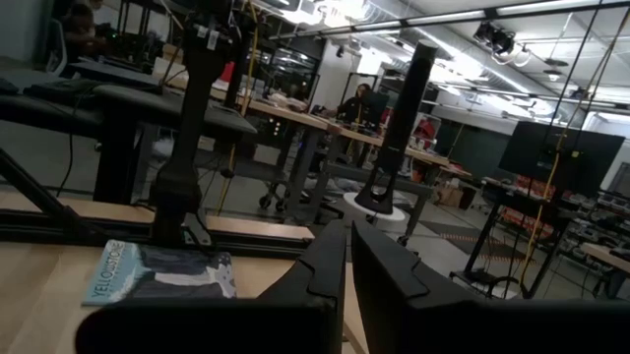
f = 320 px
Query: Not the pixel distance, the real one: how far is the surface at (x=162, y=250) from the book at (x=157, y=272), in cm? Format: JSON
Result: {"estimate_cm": 7}
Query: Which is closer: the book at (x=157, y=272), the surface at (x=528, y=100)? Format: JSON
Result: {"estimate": "book at (x=157, y=272)"}
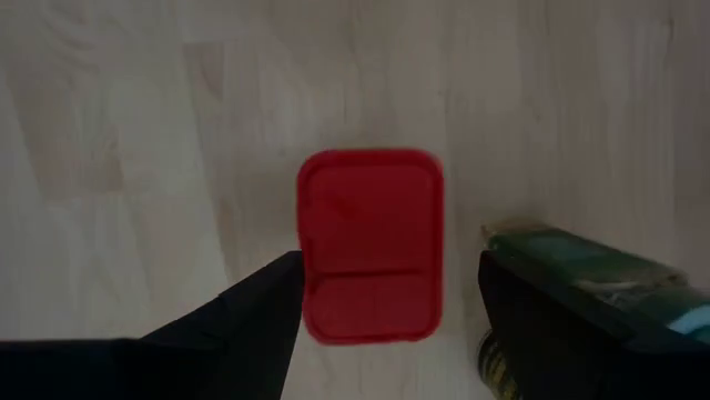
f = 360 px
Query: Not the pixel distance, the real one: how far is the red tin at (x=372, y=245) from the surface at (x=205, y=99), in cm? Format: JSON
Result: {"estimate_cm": 12}
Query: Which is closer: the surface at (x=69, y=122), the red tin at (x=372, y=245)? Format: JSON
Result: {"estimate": "red tin at (x=372, y=245)"}
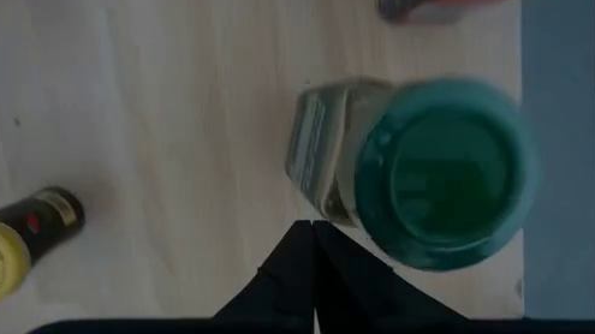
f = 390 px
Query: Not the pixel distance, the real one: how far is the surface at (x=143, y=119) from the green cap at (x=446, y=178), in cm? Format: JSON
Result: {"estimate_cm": 28}
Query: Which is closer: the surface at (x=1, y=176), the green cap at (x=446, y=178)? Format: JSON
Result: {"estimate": "green cap at (x=446, y=178)"}
